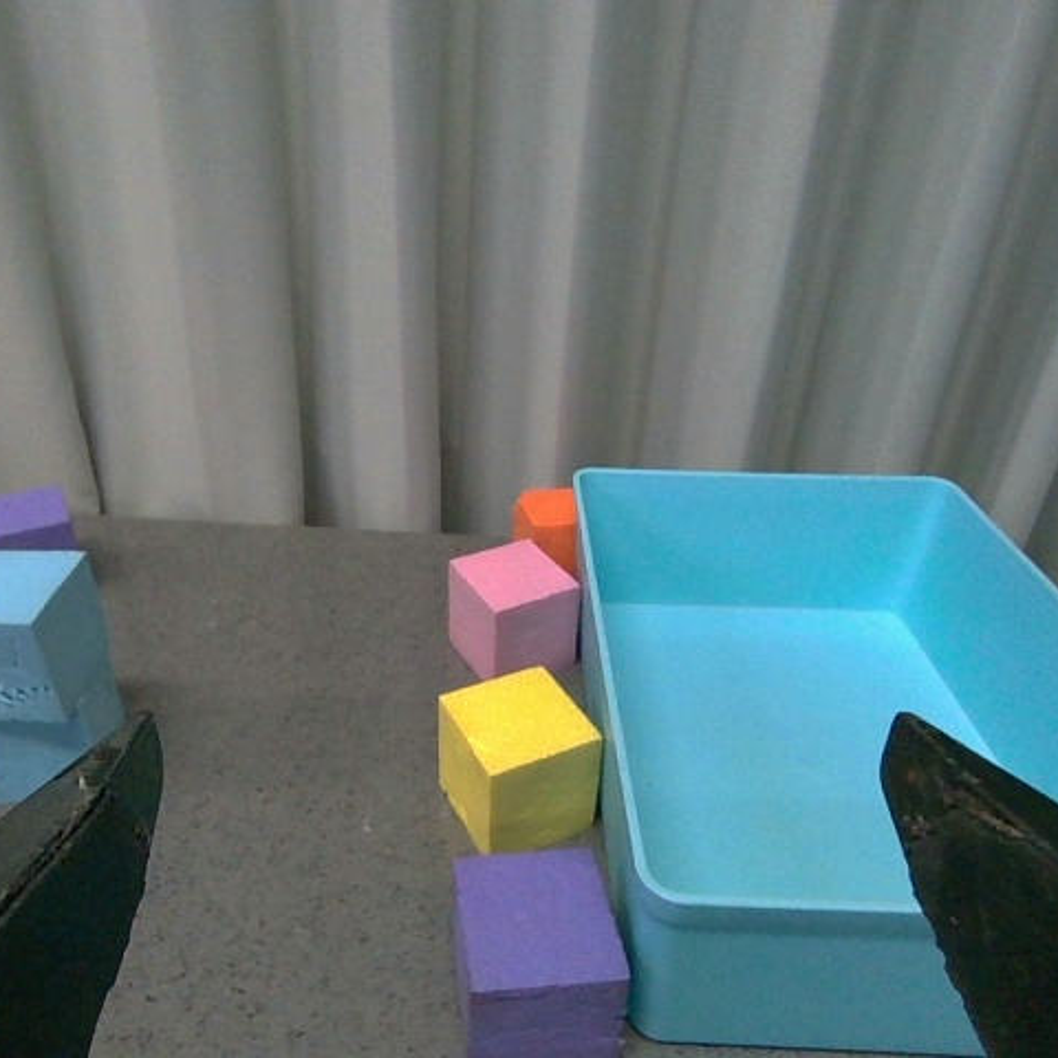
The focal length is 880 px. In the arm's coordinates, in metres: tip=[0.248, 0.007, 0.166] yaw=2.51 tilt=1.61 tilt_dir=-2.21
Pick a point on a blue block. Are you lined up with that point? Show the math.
Blue block: pixel (14, 638)
Spot straight below the gripper: below the picture
Offset right in the picture ≈ -0.201 m
Offset up in the picture ≈ 0.247 m
Picture right, in the arm's axes = (cos(yaw), sin(yaw)) = (cos(2.51), sin(2.51)) = (-0.807, 0.590)
Picture up, in the arm's axes = (-sin(yaw), cos(yaw)) = (-0.590, -0.807)
Move = offset right * picture right + offset up * picture up = -0.201 * (-0.807, 0.590) + 0.247 * (-0.590, -0.807) = (0.016, -0.318) m
New position = tip + move = (0.248, 0.007) + (0.016, -0.318) = (0.264, -0.311) m
Length of the move = sqrt(0.016^2 + (-0.318)^2) = 0.318 m
Lined up (within 0.02 m)? 0.318 >= 0.02, so no
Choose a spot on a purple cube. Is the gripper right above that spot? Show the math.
Purple cube: pixel (543, 964)
Spot straight below the gripper: below the picture
Offset right in the picture ≈ 0.025 m
Offset up in the picture ≈ 0.130 m
Picture right, in the arm's axes = (cos(yaw), sin(yaw)) = (cos(2.51), sin(2.51)) = (-0.807, 0.590)
Picture up, in the arm's axes = (-sin(yaw), cos(yaw)) = (-0.590, -0.807)
Move = offset right * picture right + offset up * picture up = 0.025 * (-0.807, 0.590) + 0.130 * (-0.590, -0.807) = (-0.097, -0.090) m
New position = tip + move = (0.248, 0.007) + (-0.097, -0.090) = (0.151, -0.083) m
Length of the move = sqrt((-0.097)^2 + (-0.090)^2) = 0.132 m
Lined up (within 0.02 m)? 0.132 >= 0.02, so no
